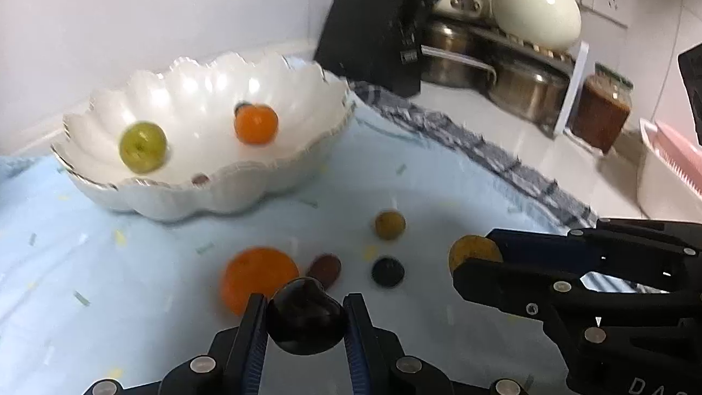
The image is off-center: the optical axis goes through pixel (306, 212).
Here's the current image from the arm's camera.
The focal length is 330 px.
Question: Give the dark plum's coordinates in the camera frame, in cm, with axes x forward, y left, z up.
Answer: (10.8, 0.0, -3.3)

